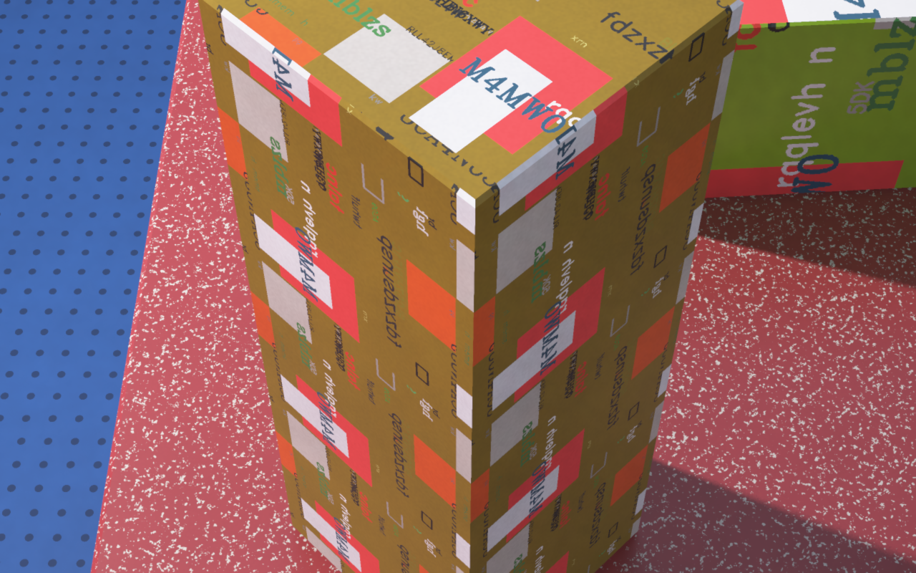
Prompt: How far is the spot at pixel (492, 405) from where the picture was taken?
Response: Around 28.5 cm

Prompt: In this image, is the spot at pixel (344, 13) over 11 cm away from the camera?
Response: Yes

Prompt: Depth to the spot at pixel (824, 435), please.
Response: Around 43.4 cm

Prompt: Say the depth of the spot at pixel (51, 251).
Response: Around 143.4 cm

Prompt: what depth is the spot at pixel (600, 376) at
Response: Around 32.0 cm

